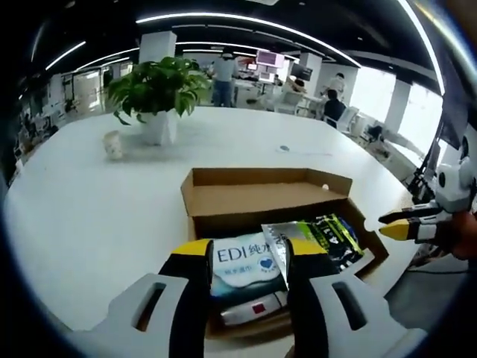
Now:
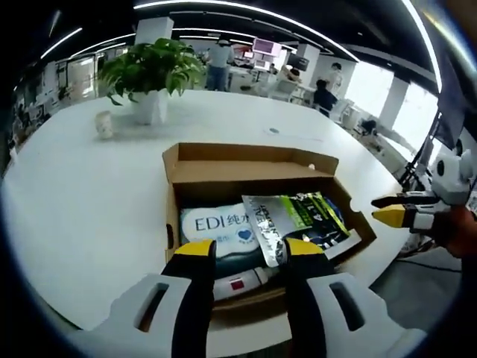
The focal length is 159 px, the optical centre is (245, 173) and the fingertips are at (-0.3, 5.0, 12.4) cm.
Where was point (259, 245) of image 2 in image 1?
[280, 272]
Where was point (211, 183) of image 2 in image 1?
[230, 214]
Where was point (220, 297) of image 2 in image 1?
[244, 320]
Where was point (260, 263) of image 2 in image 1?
[280, 288]
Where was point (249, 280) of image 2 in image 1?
[269, 303]
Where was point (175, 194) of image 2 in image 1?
[195, 227]
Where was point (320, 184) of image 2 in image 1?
[335, 206]
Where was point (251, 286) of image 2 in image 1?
[272, 308]
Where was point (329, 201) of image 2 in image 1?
[343, 221]
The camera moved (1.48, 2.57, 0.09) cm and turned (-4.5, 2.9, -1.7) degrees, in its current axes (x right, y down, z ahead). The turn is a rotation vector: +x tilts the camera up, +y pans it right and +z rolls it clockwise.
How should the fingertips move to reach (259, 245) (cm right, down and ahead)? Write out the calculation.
Match in image 1: (280, 272)
Lens distortion: too large to triangulate
Depth ≈ 17.9 cm
Right of the camera ≈ 1.7 cm
Down from the camera ≈ 8.8 cm
Offset = (right, down, depth) - fingertips = (1.7, 8.8, 17.9) - (-0.3, 5.0, 12.4) = (2.0, 3.8, 5.5) cm
Would the fingertips close on that exact spot? no
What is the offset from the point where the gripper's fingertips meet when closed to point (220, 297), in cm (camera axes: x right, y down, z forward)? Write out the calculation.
Match in image 1: (244, 320)
Lens distortion: too large to triangulate
Depth ≈ 14.6 cm
Right of the camera ≈ -2.9 cm
Down from the camera ≈ 14.9 cm
Offset = (right, down, depth) - fingertips = (-2.9, 14.9, 14.6) - (-0.3, 5.0, 12.4) = (-2.6, 9.9, 2.2) cm
Would the fingertips close on that exact spot? no
